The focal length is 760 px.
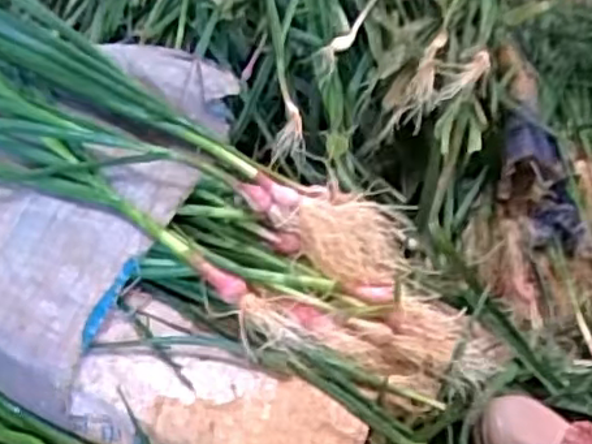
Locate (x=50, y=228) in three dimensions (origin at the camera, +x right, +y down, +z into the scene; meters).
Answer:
(-0.179, 0.004, 0.533)

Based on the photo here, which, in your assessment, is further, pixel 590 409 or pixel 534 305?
pixel 534 305

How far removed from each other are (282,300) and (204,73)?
0.246 meters

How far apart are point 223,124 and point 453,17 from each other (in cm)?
26.3

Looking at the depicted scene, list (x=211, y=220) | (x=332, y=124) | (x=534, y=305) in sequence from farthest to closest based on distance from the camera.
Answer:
(x=534, y=305) > (x=332, y=124) > (x=211, y=220)

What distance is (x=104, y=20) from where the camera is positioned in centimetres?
73.9

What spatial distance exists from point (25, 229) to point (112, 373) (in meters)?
0.127

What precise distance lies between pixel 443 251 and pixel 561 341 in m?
0.136

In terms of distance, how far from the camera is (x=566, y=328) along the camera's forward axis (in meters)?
0.740

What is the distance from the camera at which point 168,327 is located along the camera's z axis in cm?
52.7

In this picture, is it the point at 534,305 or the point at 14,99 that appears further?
the point at 534,305

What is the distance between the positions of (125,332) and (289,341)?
0.373ft

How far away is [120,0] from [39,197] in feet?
0.910

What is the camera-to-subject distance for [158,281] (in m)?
0.555

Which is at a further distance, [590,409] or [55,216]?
[590,409]

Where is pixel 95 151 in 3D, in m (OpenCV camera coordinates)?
(-0.154, -0.055, 0.570)

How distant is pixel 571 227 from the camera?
0.792m

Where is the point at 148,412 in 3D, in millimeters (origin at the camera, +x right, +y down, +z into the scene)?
(-95, 124, 477)

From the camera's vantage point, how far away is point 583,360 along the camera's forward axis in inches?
27.73

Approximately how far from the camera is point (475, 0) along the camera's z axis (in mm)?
821

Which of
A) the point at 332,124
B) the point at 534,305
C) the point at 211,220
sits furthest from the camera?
the point at 534,305

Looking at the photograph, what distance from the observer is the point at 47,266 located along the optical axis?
514mm

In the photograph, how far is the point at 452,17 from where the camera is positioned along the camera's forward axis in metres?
0.789
